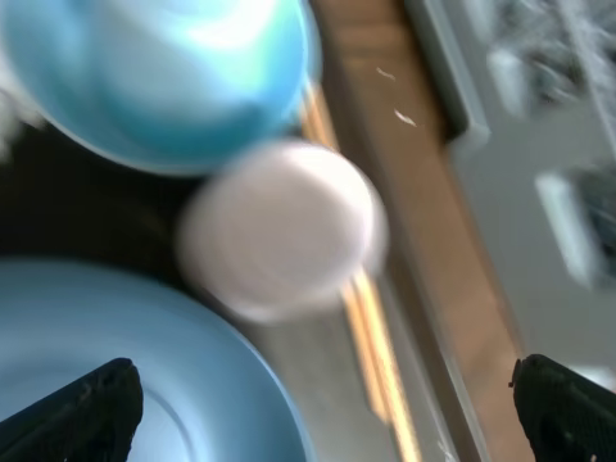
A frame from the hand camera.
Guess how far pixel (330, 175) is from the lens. Its depth is about 13.9 centimetres.
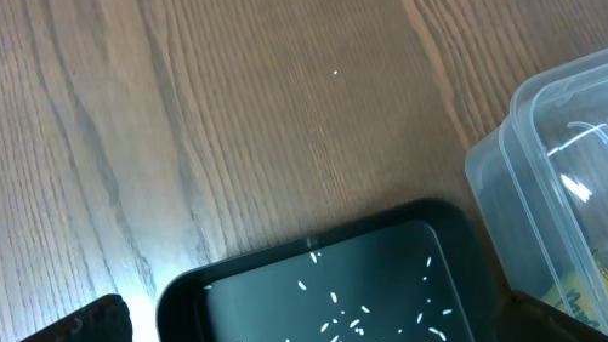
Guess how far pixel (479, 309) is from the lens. Its depth is about 24.6 centimetres.
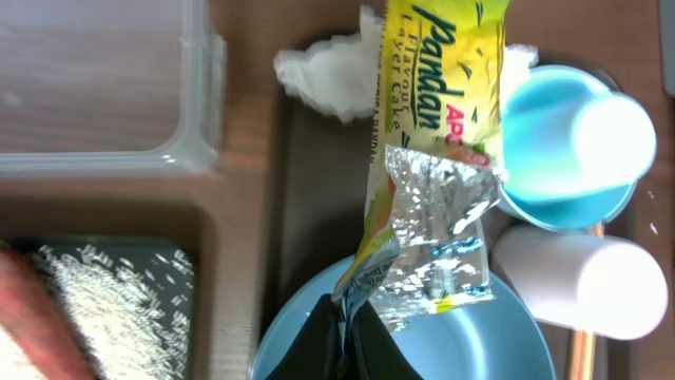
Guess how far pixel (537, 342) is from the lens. Its depth is about 22.8 centimetres.
